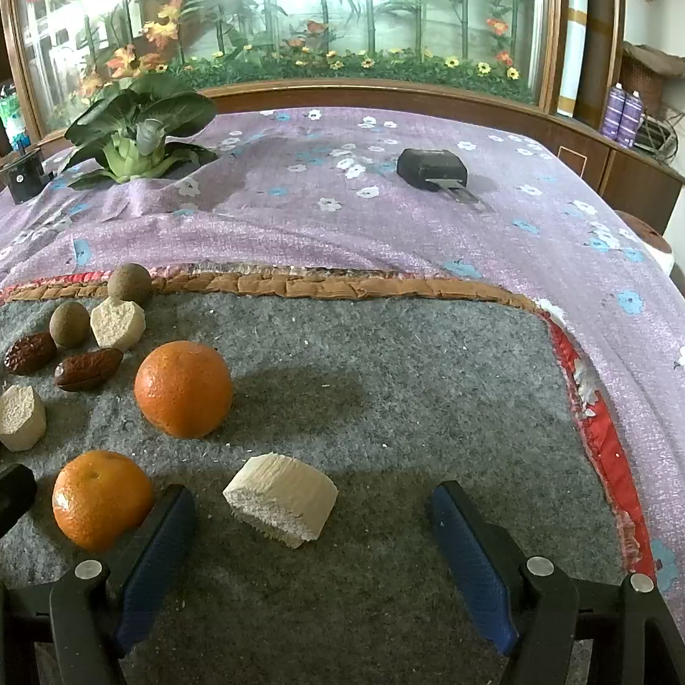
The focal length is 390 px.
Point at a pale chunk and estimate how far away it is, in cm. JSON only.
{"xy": [282, 498], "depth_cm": 9.6}
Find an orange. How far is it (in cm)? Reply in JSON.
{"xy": [102, 500], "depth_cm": 9.6}
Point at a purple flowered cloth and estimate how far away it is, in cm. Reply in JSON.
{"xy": [366, 210], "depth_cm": 24.6}
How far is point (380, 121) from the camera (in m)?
0.418
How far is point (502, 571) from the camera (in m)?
0.069
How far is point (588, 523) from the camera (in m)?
0.102
